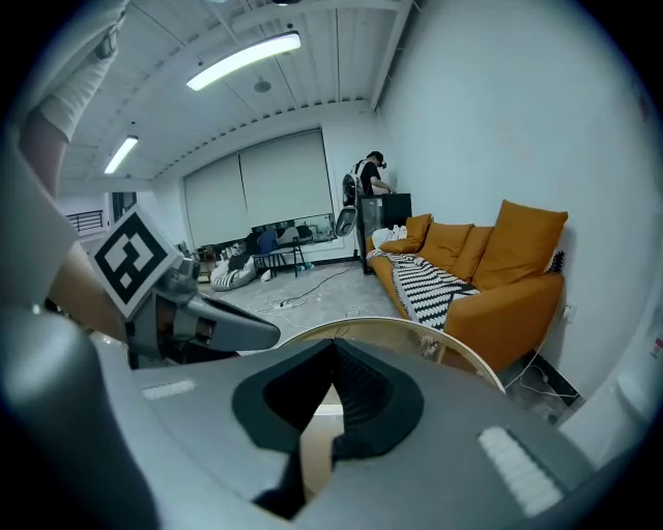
- i need the depth for the spot at (x=313, y=118)
- Around 210 centimetres.
- How far into the scene is the table @ (x=456, y=347), counting from the camera?
- Around 32 centimetres.
- Is the spot at (x=254, y=260) further away from the camera than the person @ (x=368, y=181)? (yes/no)
- Yes.
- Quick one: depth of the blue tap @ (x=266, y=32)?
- Not in view.
